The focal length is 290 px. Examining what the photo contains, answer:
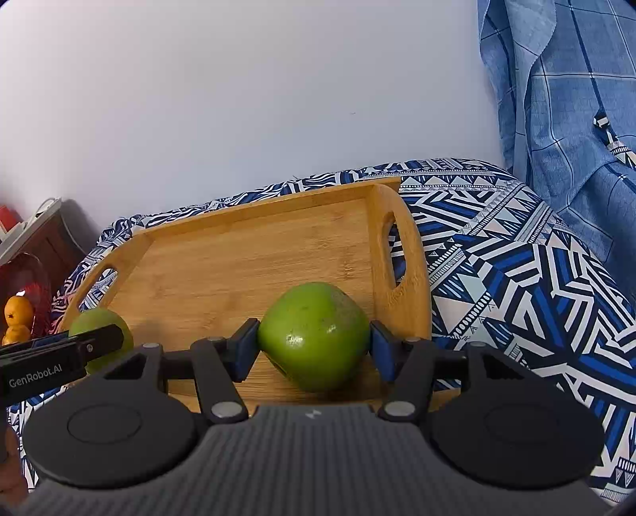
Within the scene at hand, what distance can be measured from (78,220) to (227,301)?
2.150ft

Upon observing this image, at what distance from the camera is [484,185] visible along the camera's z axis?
32.7 cm

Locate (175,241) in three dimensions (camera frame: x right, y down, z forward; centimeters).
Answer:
(-18.4, -1.5, 36.0)

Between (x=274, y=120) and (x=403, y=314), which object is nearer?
(x=403, y=314)

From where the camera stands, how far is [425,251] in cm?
24.6

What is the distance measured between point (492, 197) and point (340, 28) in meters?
0.325

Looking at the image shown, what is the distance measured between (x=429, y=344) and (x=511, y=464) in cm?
5.7

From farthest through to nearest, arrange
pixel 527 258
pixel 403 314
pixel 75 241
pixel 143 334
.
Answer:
1. pixel 75 241
2. pixel 143 334
3. pixel 527 258
4. pixel 403 314

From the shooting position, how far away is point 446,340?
0.569 feet

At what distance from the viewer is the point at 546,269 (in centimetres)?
19.7

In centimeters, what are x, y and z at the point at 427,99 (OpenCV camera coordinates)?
(18.3, -24.9, 41.0)

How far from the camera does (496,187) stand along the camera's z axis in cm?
31.8

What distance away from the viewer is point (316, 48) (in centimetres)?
37.3

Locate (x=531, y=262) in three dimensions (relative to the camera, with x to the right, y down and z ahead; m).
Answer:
(0.189, 0.008, 0.208)

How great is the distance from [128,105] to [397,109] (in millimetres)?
483

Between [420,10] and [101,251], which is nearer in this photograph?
[420,10]

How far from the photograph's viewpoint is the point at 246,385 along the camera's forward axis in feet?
0.558

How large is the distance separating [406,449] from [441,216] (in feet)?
0.913

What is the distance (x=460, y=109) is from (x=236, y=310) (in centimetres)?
45.9

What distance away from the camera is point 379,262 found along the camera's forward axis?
0.227 meters

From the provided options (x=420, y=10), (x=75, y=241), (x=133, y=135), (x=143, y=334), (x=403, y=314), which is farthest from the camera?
(x=75, y=241)

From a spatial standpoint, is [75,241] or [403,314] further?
[75,241]

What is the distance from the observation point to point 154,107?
43.0 centimetres
